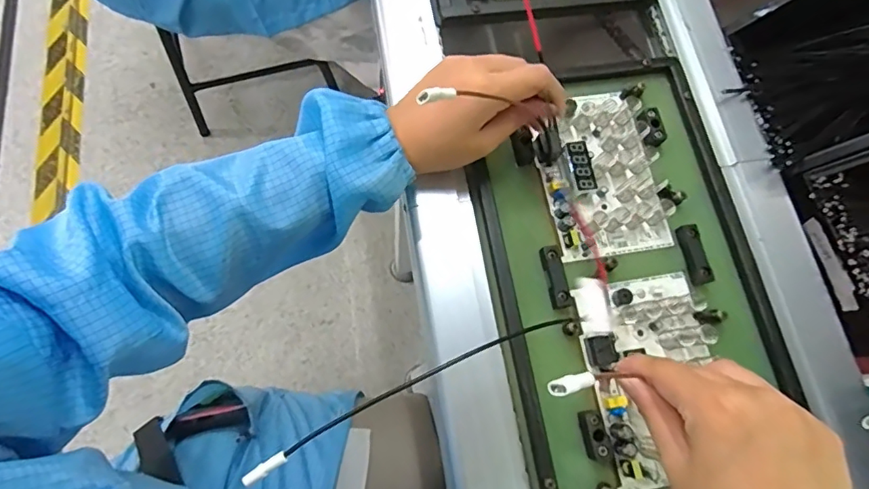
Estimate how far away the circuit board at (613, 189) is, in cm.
41.1
